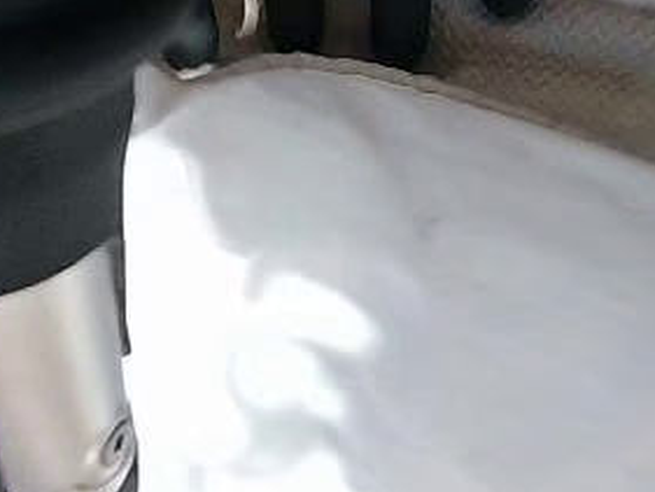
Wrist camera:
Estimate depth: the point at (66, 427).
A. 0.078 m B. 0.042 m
A.
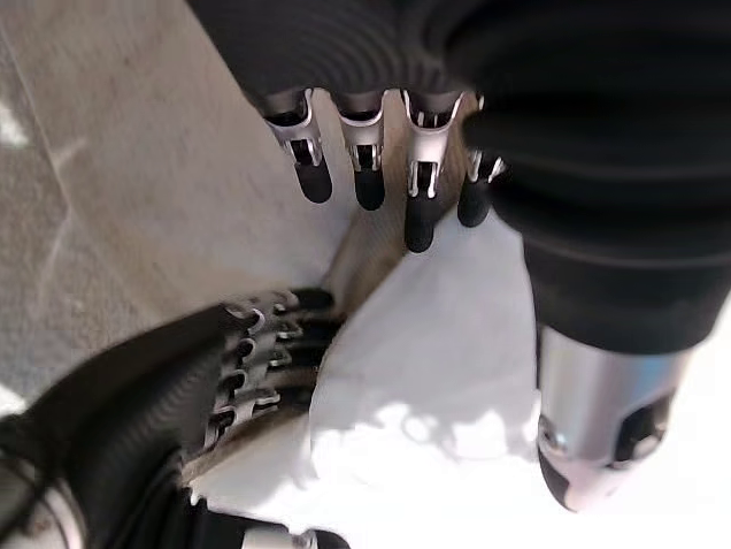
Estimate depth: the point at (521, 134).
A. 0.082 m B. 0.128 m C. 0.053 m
C.
